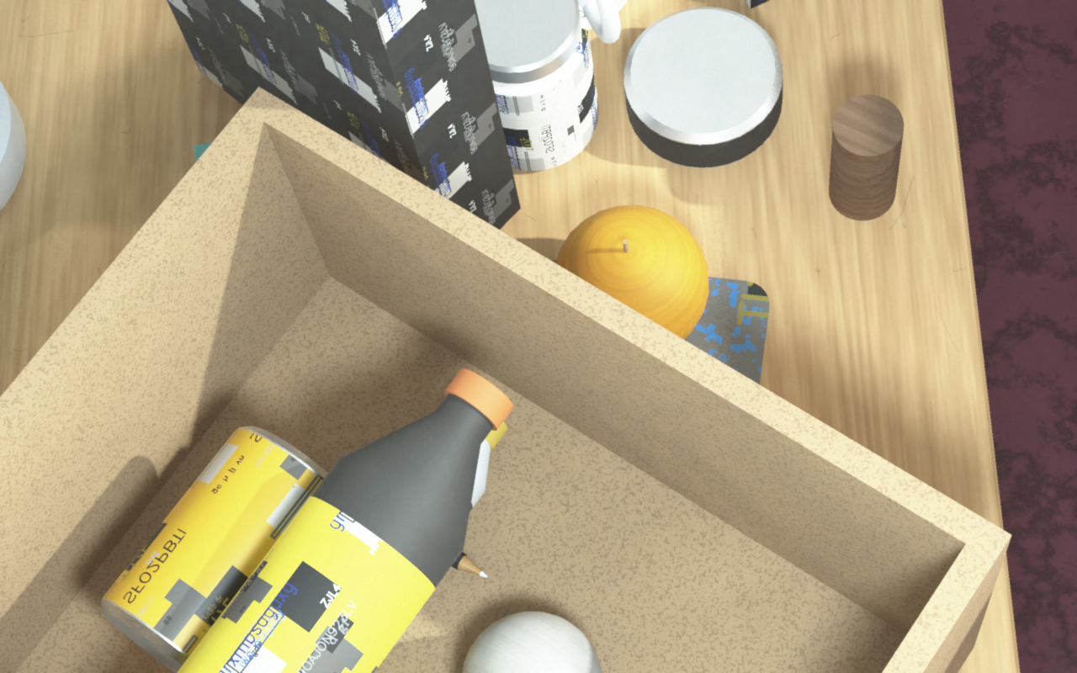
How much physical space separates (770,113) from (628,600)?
271 millimetres

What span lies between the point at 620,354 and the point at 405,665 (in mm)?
210

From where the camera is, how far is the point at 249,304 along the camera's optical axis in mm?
1072

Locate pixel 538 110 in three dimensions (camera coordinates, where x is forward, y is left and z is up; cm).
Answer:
(109.2, 0.0, 11.6)

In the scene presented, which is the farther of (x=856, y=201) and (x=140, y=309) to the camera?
(x=856, y=201)

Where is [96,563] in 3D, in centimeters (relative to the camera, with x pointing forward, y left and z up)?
(107.7, 22.4, -11.5)

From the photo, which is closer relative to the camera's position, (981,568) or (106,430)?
(981,568)

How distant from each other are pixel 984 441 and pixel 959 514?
0.655 feet

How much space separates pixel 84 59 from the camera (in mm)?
1213

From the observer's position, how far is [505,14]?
1.073 meters

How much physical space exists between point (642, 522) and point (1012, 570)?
843 mm

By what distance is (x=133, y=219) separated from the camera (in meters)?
1.167

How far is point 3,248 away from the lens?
116.8 cm

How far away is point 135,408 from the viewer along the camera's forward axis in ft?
3.363

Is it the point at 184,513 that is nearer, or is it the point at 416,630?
the point at 184,513

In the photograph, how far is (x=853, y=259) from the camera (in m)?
1.116

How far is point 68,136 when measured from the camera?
3.915 feet
